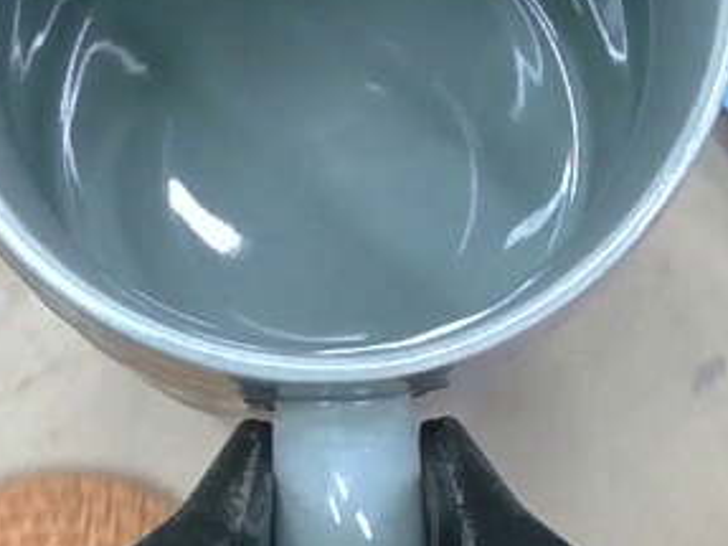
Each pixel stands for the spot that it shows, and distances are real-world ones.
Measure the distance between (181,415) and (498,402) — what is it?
76 mm

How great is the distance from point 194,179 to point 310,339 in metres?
0.030

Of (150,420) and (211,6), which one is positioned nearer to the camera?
(211,6)

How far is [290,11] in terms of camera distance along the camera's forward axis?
0.549 ft

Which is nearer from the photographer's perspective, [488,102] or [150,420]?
[488,102]

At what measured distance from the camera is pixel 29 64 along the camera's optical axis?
0.151m

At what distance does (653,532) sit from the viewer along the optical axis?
0.265m

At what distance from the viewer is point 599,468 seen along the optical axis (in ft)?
0.875

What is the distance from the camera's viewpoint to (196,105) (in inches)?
6.53

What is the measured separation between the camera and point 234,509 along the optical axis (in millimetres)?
109

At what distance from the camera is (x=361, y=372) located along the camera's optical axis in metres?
0.119

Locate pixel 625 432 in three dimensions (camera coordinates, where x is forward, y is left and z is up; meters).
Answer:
(0.269, -0.064, -0.039)

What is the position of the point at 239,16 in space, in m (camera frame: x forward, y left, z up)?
(0.167, 0.019, 0.038)

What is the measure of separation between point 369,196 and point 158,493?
0.121m

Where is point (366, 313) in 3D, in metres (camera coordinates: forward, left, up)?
(0.161, 0.000, -0.006)

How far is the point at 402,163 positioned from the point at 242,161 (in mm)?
24

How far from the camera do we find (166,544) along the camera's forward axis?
0.331ft

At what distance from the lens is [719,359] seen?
0.273m

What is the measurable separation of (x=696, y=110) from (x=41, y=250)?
0.074m
